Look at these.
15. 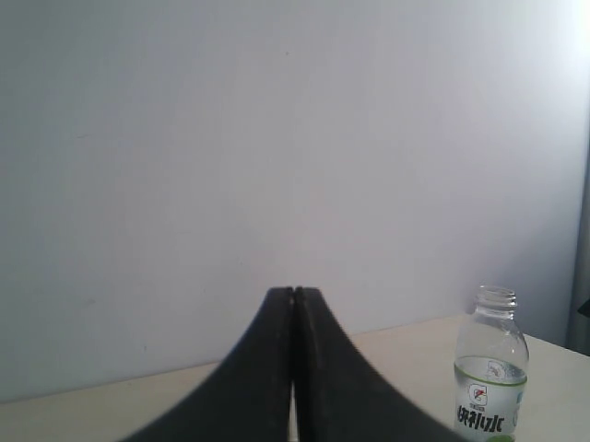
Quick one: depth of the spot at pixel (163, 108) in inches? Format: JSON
{"answer_in": 24.1}
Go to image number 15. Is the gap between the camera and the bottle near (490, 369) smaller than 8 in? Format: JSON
{"answer": false}
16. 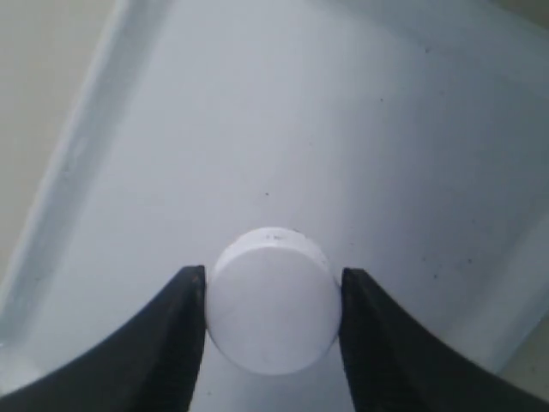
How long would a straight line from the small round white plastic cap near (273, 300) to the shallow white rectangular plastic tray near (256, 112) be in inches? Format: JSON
{"answer_in": 3.3}
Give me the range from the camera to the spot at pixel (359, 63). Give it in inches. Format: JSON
{"answer_in": 5.9}
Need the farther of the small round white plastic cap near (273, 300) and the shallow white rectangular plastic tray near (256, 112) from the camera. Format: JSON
{"answer": "shallow white rectangular plastic tray"}
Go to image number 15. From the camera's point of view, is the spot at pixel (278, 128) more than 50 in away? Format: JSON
{"answer": false}
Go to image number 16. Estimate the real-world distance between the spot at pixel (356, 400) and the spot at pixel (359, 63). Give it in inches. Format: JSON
{"answer_in": 4.6}
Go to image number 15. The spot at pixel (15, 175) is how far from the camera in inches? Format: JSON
{"answer_in": 21.6}
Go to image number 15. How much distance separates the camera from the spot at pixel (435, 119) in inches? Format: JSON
{"answer_in": 32.7}
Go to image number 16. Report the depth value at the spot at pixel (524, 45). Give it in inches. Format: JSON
{"answer_in": 5.4}
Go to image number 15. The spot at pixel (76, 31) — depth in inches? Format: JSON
{"answer_in": 21.8}
